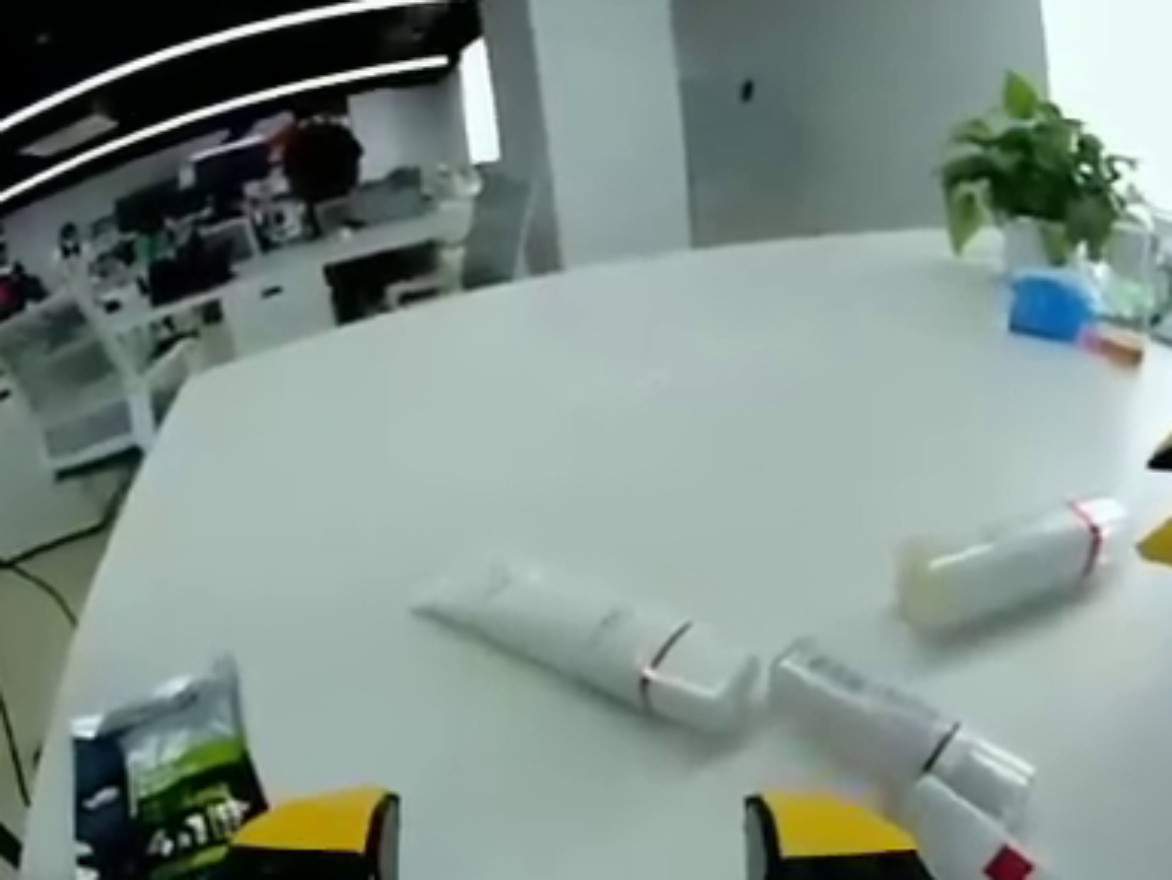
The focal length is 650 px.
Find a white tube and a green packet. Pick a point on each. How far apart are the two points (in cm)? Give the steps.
White tube: pixel (646, 659), depth ≈ 26.6 cm
Green packet: pixel (165, 781), depth ≈ 25.0 cm
Difference across the image ≈ 24.2 cm
Depth difference = 26.6 - 25.0 = 1.6 cm
Straight-line distance = √(difference across the image² + depth difference²) = √(24.2² + 1.6²) = 24.3 cm
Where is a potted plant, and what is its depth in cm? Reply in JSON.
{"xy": [1033, 175], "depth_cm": 74.1}
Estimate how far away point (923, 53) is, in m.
1.96
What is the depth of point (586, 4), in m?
2.29
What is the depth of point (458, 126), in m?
4.55
